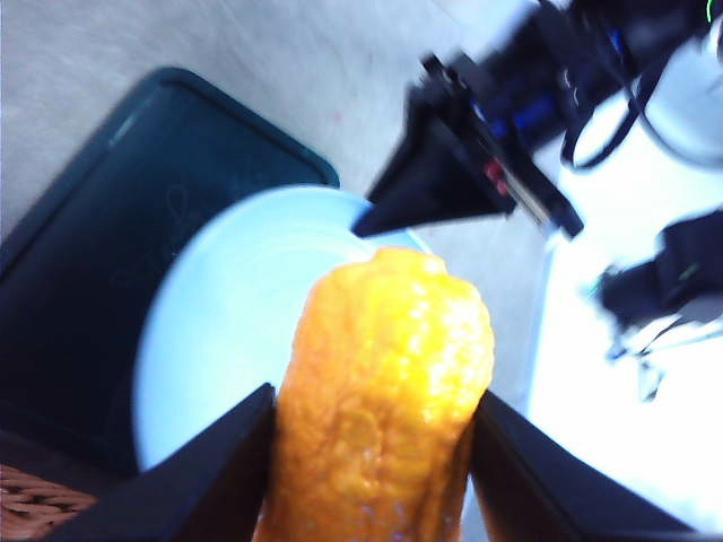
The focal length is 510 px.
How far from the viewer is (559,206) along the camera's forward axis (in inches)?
9.45

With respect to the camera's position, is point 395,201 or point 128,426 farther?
point 128,426

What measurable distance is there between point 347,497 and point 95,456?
0.844ft

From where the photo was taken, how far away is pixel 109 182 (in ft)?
1.123

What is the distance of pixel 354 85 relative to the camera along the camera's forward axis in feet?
1.570

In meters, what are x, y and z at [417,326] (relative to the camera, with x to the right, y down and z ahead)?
(0.009, 0.010, 0.094)

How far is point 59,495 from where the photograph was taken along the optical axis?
22.6 centimetres

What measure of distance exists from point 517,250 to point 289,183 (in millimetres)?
238

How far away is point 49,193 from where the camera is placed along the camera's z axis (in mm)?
323

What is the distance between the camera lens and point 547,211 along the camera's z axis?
0.241 m

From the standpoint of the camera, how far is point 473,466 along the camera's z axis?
10.9 cm

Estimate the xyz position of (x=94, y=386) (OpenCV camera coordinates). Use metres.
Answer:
(-0.159, 0.067, 0.298)

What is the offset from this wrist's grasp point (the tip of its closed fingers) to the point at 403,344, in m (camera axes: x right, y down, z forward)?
(0.005, -0.016, -0.031)

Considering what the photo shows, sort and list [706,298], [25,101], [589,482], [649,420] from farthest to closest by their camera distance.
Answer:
[649,420] > [706,298] > [25,101] > [589,482]

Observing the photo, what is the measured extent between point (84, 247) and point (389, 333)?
29.3cm

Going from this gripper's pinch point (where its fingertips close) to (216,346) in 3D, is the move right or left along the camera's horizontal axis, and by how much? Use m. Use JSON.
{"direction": "left", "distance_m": 0.071}

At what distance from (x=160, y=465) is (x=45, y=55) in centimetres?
37.4

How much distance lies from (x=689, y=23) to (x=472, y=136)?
0.339 ft

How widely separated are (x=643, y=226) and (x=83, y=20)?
0.604 m

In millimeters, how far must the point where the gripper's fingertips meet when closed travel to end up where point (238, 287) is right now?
139

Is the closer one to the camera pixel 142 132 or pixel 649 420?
pixel 142 132

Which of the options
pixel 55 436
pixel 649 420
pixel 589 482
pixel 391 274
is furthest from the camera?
pixel 649 420

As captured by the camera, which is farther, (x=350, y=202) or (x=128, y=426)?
(x=128, y=426)

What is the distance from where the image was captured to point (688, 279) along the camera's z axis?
0.412m

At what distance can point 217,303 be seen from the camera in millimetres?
237

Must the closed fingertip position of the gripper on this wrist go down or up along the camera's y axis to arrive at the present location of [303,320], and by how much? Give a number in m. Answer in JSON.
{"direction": "up", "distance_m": 0.019}

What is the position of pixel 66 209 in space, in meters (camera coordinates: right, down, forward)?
(-0.191, -0.039, 0.324)
